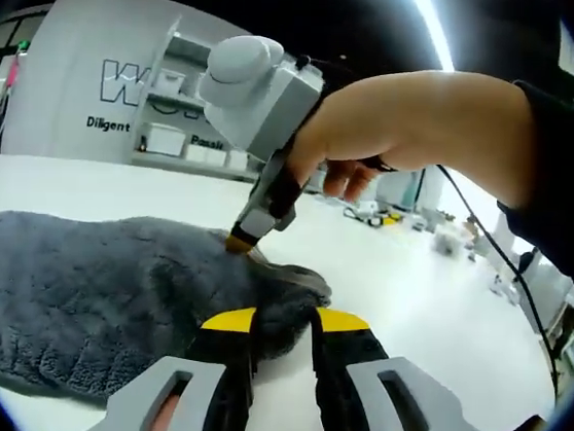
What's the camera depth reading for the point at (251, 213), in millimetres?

~156 mm

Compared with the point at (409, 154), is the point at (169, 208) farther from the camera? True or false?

true

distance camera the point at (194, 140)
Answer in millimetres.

~2316 mm

